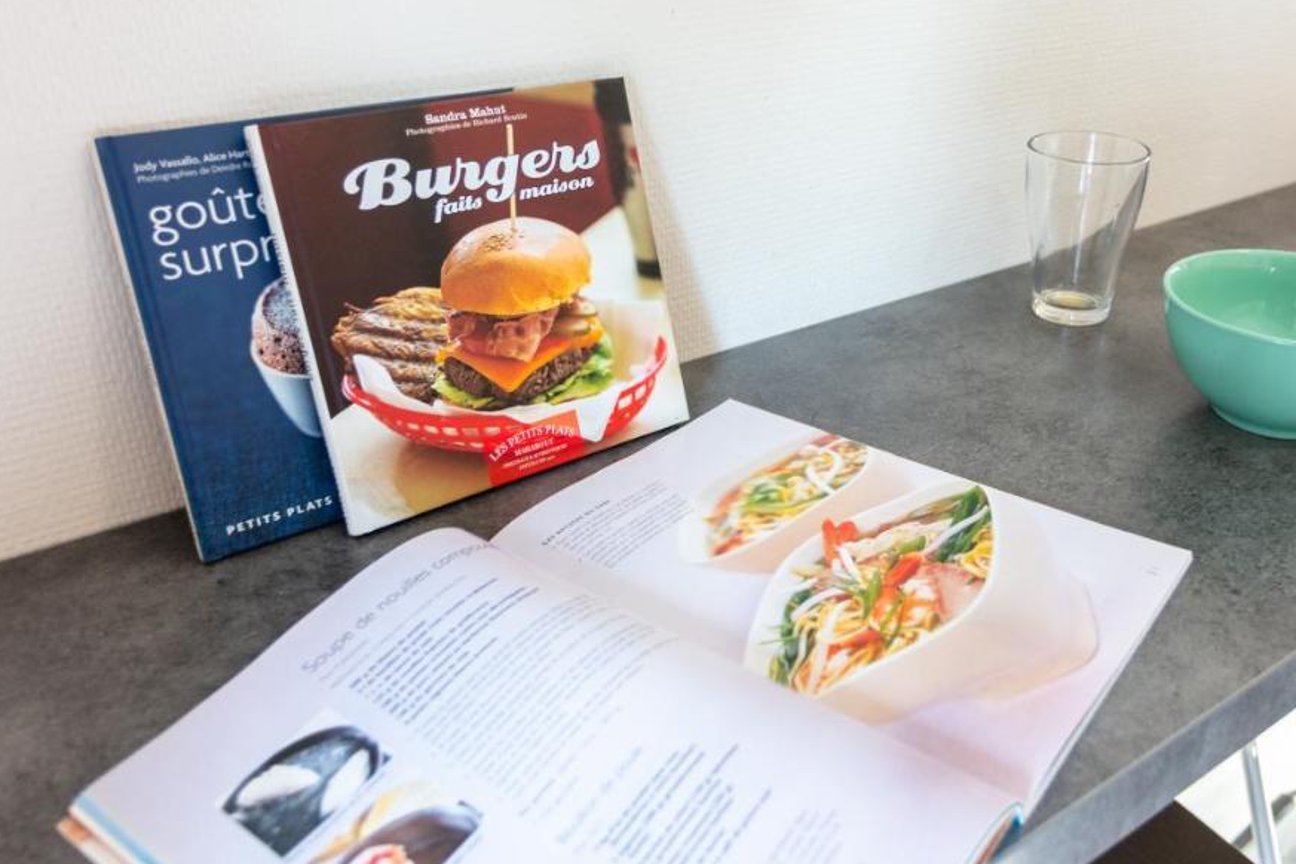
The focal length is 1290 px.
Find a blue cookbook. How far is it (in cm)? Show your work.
Position in the image: (217, 336)
Opposite edges: (164, 131), (275, 538)
Span in pixels = sqrt((275 - 164)^2 + (538 - 131)^2) = 422 px
Real span: about 20.4 cm
Depth = focal length * real span / span in pixels = 1290 * 20.4 / 422 = 62.4 cm
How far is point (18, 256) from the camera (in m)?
0.598
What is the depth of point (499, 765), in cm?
50.1
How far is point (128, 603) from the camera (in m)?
0.613
